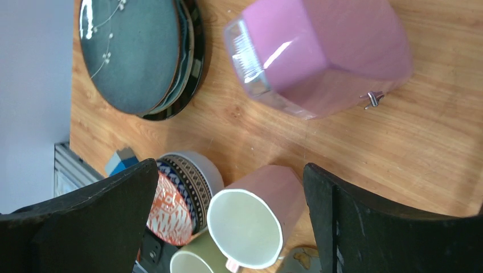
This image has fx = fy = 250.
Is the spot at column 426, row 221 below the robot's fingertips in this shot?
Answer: yes
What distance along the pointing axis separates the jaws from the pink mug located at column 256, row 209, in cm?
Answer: 2.1 cm
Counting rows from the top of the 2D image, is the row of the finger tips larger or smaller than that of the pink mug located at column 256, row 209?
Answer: smaller
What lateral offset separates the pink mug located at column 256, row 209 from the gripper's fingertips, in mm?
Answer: right 23 mm
